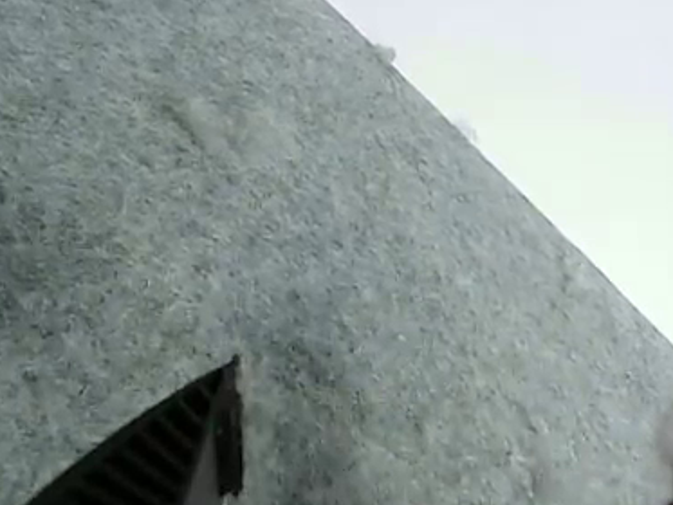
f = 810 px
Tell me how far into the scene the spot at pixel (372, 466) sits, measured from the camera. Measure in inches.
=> Estimated at 10.9 in.
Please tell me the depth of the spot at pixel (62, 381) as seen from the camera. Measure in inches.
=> Close to 8.5 in.
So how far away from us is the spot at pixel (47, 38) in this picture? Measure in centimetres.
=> It's 28.5 cm away.
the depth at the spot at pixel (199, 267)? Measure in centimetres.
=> It's 27.2 cm away.
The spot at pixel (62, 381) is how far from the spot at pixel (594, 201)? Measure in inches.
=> Straight line: 13.3 in.
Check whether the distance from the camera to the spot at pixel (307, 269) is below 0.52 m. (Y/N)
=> Y
